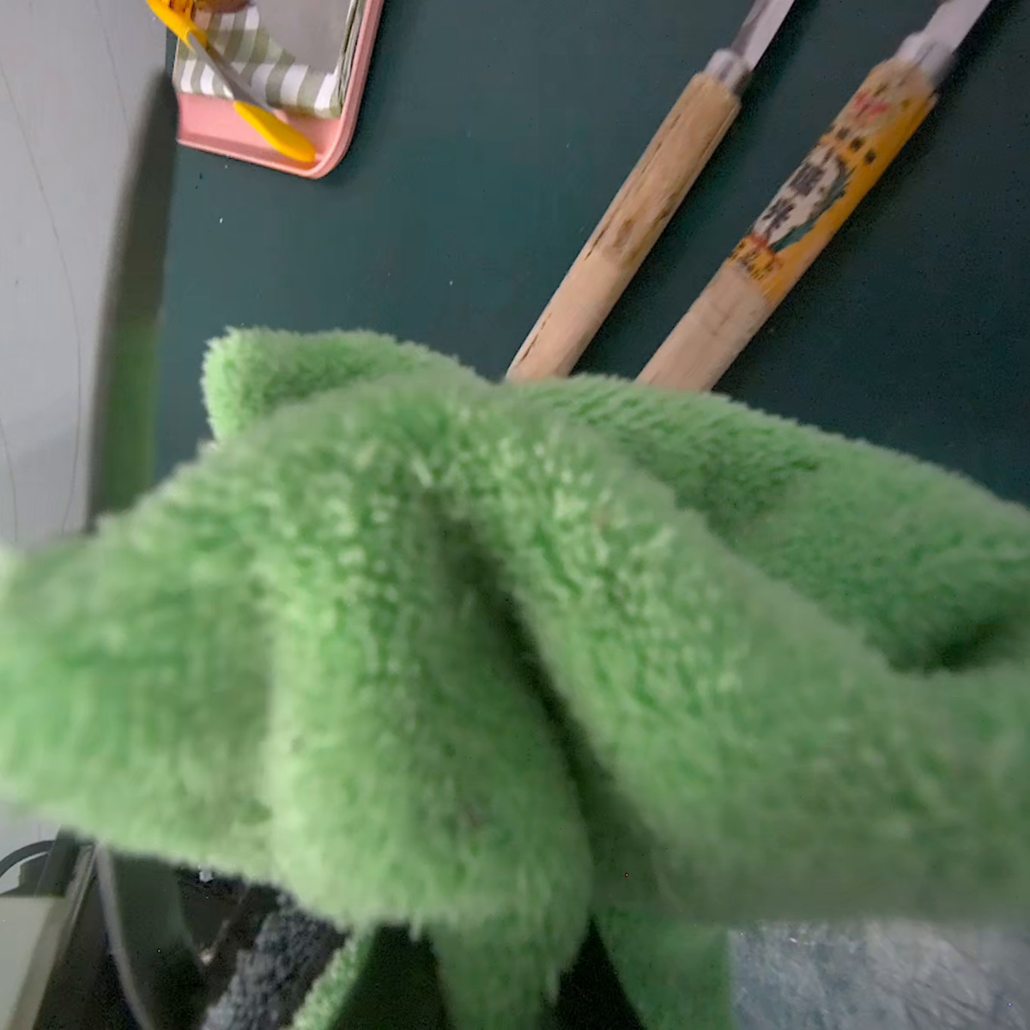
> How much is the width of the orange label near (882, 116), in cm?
2.1 centimetres
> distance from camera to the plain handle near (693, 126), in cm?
21.0 centimetres
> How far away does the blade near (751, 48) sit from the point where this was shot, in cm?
20.9 centimetres
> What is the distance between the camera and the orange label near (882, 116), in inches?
6.8 inches
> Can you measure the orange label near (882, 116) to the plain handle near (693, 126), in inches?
2.3 inches
